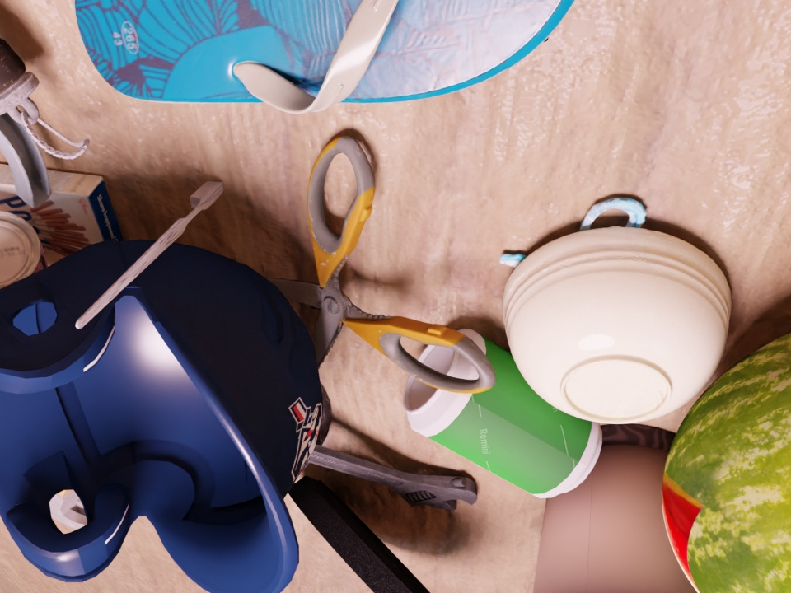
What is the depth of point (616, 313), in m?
0.462
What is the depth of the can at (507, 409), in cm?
58.3
